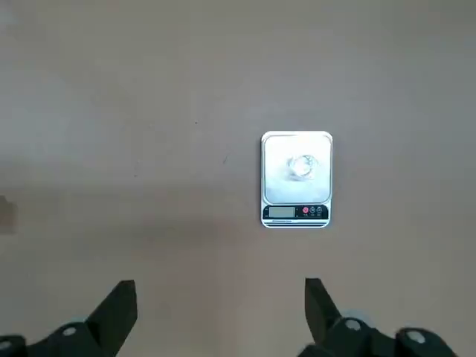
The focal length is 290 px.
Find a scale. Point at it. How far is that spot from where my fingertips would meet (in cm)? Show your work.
Where the fingertips would meet: pixel (223, 280), depth ≈ 15.6 cm
Scale: pixel (296, 158), depth ≈ 58.5 cm
Ahead = object depth - fingertip depth = 58.5 - 15.6 = 42.9 cm
Right of the fingertips ≈ 12.5 cm
Down from the fingertips ≈ -9.9 cm
Straight-line distance = √(ahead² + right² + down²) = √(42.9² + 12.5² + (-9.9)²) = 45.8 cm
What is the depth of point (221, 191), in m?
0.626
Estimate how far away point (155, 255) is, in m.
0.640
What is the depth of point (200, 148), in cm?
61.7
